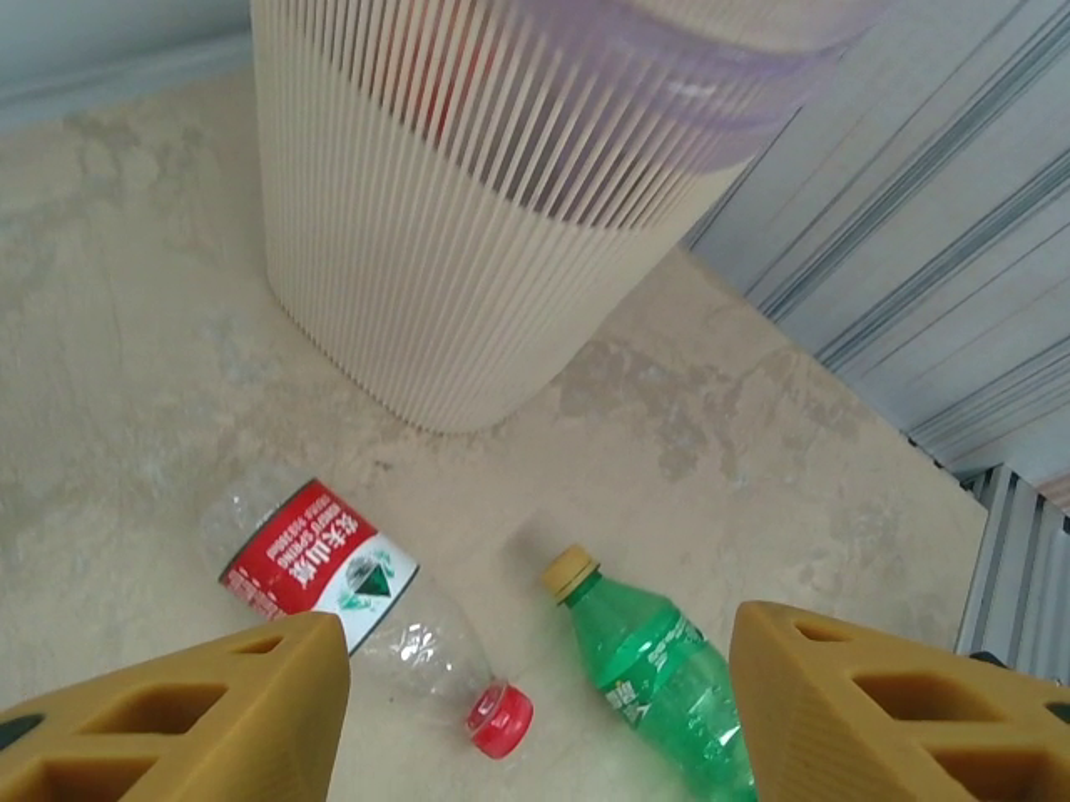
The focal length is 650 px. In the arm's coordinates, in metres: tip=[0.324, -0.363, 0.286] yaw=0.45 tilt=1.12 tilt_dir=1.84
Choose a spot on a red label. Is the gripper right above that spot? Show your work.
Red label: at (306, 542)
Spot straight below the gripper: (330, 791)
Gap right in the picture ~ -0.034 m
Gap up in the picture ~ 0.086 m
Picture right, in the arm's axes = (cos(yaw), sin(yaw)) = (cos(0.45), sin(0.45)) = (0.900, 0.435)
Picture up, in the arm's axes = (-sin(yaw), cos(yaw)) = (-0.435, 0.900)
Move = gap right * picture right + gap up * picture up = -0.034 * (0.900, 0.435) + 0.086 * (-0.435, 0.900) = (-0.068, 0.063) m
Goal = tip + move = (0.324, -0.363) + (-0.068, 0.063) = (0.256, -0.300) m
Length of the move = sqrt((-0.068)**2 + 0.063**2) = 0.093 m
Lined up (within 0.02 m)? 0.093 >= 0.02, so no
